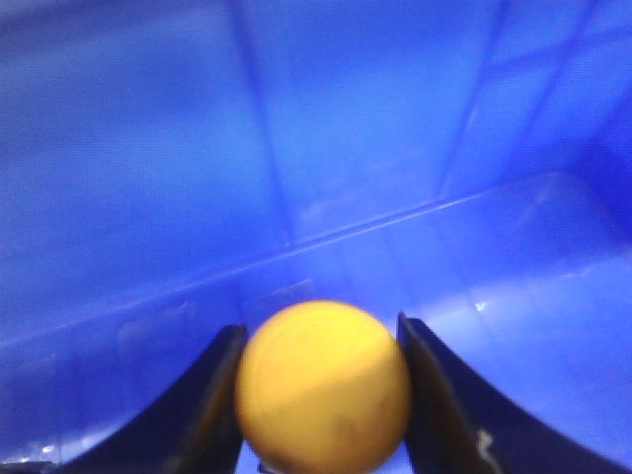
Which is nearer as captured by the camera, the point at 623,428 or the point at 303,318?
the point at 303,318

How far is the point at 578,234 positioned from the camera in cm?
20.7

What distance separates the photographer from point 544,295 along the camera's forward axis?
19.6 centimetres

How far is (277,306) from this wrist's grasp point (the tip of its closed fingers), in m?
0.081

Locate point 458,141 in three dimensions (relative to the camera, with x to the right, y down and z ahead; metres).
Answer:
(0.053, -0.031, 0.178)

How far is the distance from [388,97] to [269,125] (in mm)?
37

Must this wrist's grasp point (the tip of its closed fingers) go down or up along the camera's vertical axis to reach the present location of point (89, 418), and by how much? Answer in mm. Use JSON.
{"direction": "down", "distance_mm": 39}

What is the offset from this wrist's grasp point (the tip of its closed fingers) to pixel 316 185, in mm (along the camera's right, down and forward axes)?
(-2, -46, 55)

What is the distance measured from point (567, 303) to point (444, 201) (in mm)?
63

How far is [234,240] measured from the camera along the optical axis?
186 millimetres

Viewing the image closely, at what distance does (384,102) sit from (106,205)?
8.8cm

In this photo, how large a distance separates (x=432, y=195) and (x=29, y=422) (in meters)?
0.179

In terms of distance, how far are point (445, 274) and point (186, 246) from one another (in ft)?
0.342

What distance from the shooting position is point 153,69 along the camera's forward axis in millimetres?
109

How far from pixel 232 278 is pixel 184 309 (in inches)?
0.88

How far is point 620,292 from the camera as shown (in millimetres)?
195

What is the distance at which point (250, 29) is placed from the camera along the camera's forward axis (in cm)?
10.8

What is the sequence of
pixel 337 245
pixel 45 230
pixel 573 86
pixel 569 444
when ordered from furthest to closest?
pixel 337 245, pixel 573 86, pixel 45 230, pixel 569 444

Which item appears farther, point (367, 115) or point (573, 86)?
point (573, 86)

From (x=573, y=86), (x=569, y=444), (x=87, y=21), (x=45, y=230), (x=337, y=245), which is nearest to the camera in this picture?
(x=569, y=444)

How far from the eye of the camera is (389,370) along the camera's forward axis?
10.2cm

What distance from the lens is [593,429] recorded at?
0.173 meters

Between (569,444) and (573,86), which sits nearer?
(569,444)

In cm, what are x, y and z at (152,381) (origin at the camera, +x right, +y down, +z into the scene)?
(-6.0, 5.9, 18.5)

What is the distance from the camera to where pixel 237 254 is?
0.642ft

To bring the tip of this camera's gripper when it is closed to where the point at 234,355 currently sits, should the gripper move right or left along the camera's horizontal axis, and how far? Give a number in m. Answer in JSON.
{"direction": "left", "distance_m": 0.019}

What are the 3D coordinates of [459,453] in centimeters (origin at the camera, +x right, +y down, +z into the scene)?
(2.2, 3.4, 7.3)
